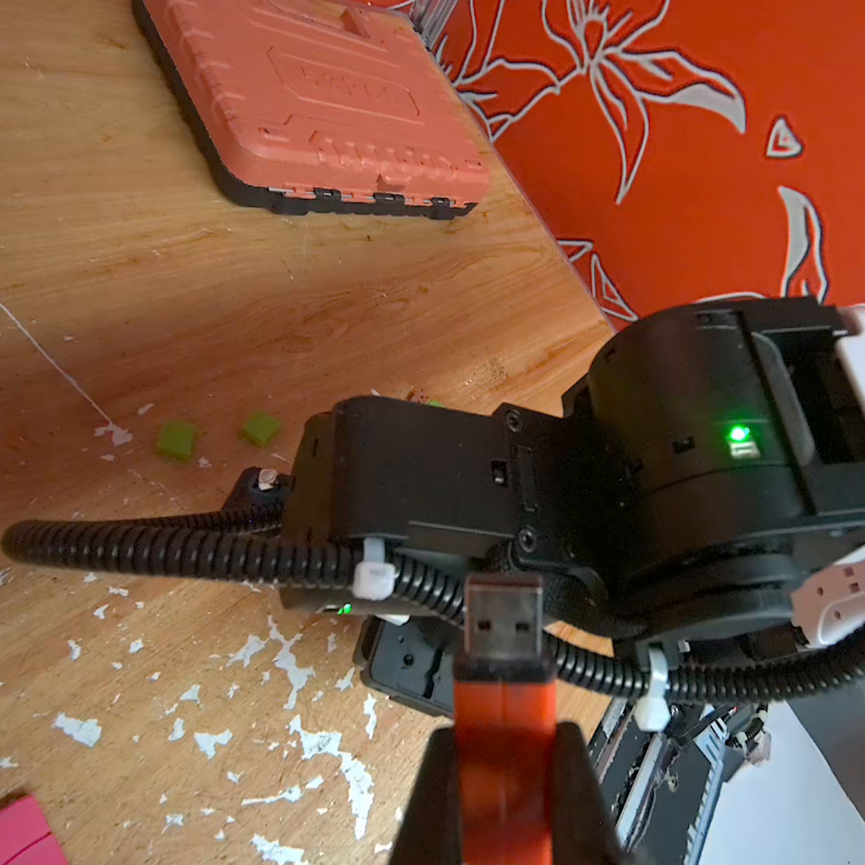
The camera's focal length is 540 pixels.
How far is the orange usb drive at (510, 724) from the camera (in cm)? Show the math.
Physical size: about 1.6 cm
Opposite edges: (455, 726), (554, 724)
Size in the image = sqrt((554 - 455)^2 + (726 - 724)^2) = 99 px
Depth = focal length * physical size / size in the image = 540 * 1.6 / 99 = 8.7 cm
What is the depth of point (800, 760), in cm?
57.7
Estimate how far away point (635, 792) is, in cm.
42.3
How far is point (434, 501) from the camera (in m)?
0.149
